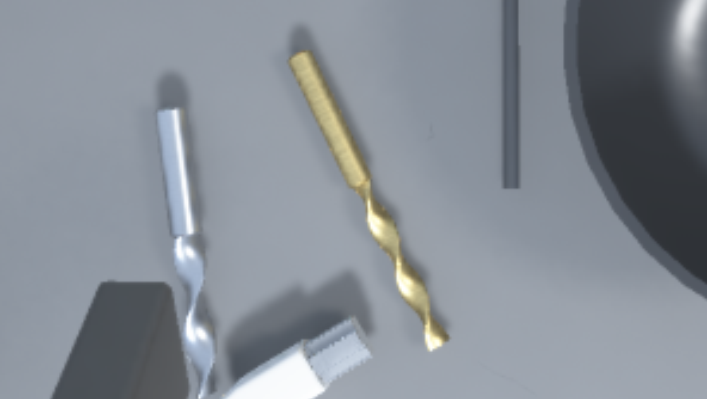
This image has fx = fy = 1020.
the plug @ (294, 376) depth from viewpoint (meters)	0.279
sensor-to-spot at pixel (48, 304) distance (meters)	0.303
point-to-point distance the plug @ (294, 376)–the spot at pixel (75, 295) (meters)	0.070
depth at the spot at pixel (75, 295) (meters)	0.302
